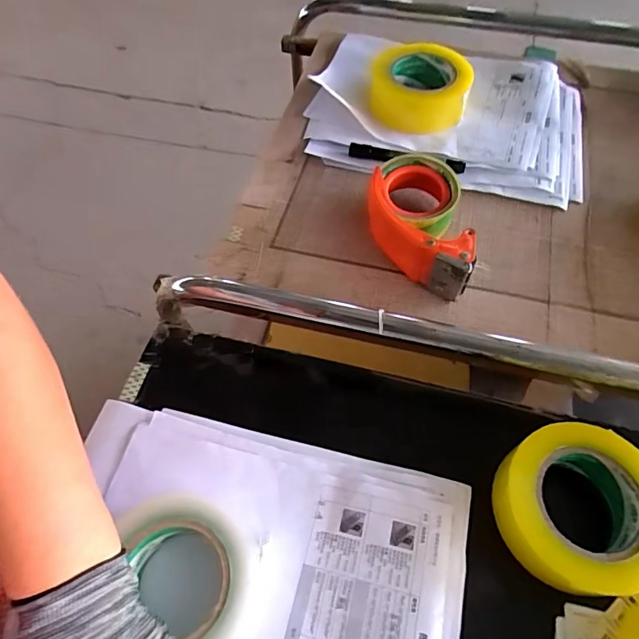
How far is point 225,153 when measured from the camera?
1848 millimetres

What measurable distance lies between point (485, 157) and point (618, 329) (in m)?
0.245

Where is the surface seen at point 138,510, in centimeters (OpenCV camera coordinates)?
(-13.8, 14.6, 35.6)

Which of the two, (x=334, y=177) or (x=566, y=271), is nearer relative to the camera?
(x=566, y=271)

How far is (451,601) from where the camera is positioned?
358 mm

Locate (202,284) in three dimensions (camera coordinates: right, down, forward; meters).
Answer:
(-0.109, -0.033, 0.434)

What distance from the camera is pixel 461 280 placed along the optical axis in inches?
16.94

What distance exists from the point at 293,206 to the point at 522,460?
0.351m

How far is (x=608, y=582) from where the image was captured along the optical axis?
0.337 meters

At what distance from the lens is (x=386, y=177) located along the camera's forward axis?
498 millimetres

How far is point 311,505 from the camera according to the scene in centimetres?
39.9

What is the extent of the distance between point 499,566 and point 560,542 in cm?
5.5

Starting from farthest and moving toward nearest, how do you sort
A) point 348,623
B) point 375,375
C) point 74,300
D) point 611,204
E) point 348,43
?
point 74,300
point 348,43
point 611,204
point 375,375
point 348,623

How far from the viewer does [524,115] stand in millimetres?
592

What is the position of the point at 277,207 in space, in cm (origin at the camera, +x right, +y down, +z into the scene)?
(-4.8, -12.7, 53.2)

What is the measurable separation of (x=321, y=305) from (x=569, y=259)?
0.912 ft

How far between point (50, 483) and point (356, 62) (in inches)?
26.17

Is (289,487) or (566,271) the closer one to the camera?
(289,487)

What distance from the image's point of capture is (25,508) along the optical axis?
0.287 meters

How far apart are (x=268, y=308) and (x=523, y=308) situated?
0.825 feet

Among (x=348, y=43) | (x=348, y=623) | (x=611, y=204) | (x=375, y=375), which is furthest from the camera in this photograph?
(x=348, y=43)

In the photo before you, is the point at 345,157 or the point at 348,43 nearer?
the point at 345,157

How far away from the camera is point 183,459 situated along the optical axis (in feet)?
1.380
